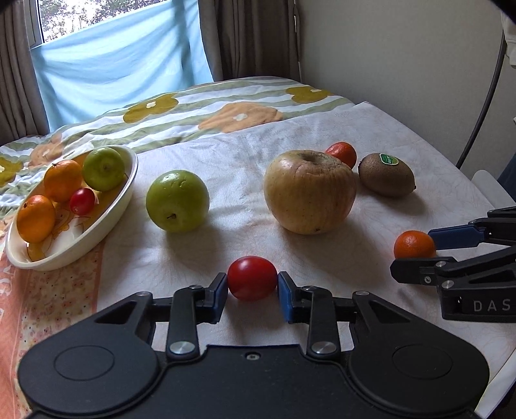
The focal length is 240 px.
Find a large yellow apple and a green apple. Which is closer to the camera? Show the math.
Large yellow apple: pixel (310, 191), depth ≈ 15.8 cm
Green apple: pixel (176, 200), depth ≈ 17.9 cm
Depths: 15.8 < 17.9
Closer: large yellow apple
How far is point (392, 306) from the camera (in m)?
0.08
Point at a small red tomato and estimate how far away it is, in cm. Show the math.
Position in the image: (252, 278)
Opposite edges: (252, 255), (252, 301)
Span in pixels = 301 - 255 = 46 px
True span ≈ 2.9 cm
Distance = focal length * true span / span in pixels = 240 * 2.9 / 46 = 15.1 cm
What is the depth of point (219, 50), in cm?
115.3
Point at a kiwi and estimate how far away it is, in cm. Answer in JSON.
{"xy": [386, 174], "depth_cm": 20.7}
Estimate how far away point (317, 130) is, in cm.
32.6
